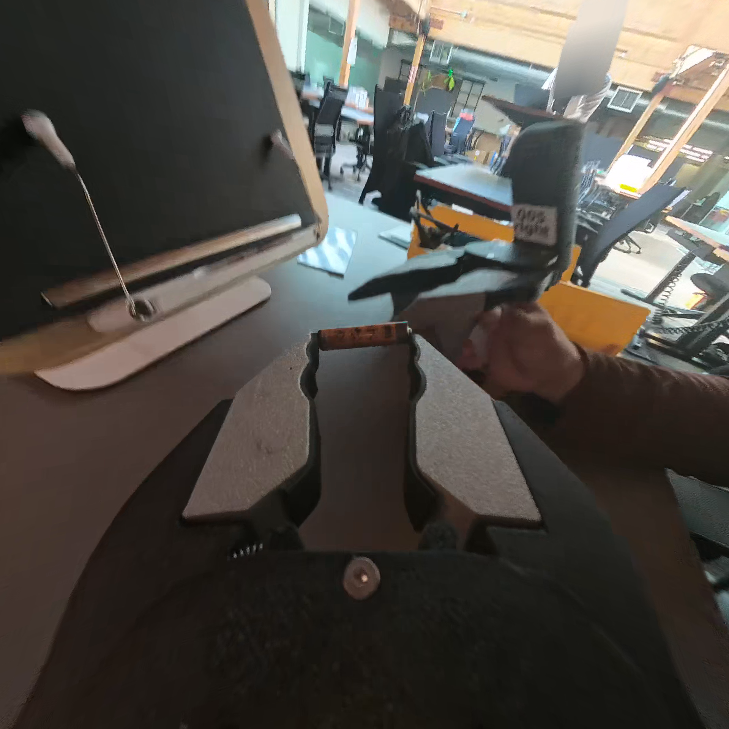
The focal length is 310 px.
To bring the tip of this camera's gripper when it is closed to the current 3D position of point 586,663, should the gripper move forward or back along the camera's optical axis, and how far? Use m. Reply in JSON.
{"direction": "back", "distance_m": 0.111}

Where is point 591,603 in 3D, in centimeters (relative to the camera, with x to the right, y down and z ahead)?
(3.7, 3.9, 5.0)

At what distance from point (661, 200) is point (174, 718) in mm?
2413

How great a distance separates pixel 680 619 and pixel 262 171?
0.451 meters

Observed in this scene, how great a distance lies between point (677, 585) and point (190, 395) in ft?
1.260

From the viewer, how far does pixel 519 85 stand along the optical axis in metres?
2.547

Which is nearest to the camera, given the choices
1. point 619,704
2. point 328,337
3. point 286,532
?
point 619,704

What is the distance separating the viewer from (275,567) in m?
0.051

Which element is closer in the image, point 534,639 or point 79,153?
point 534,639

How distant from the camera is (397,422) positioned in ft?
0.883

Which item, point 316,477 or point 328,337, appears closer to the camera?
point 316,477

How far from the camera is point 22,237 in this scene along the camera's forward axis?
138 millimetres

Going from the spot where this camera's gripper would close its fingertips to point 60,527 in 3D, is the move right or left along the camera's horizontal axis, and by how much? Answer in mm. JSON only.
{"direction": "left", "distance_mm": 160}

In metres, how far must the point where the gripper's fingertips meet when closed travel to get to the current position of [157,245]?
0.144

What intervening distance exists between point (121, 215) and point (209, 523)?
0.625 ft

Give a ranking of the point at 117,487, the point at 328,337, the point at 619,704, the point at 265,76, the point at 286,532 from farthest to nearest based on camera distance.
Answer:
the point at 265,76
the point at 117,487
the point at 328,337
the point at 286,532
the point at 619,704

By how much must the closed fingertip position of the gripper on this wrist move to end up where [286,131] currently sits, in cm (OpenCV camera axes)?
(-7.6, -21.2, 14.5)

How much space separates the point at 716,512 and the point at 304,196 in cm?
59.2

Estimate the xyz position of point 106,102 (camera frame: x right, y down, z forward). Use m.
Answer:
(-0.141, -0.143, 0.167)

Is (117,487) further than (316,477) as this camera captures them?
Yes

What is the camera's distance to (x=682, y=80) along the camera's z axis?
15.346 ft

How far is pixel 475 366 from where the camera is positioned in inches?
11.19

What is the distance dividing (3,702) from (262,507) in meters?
0.163

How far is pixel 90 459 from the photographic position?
18.9 centimetres

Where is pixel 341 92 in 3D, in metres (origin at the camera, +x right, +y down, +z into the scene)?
(-0.235, -2.785, 3.127)

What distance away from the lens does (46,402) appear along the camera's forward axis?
20.9 cm

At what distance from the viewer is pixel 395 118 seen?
1899 mm
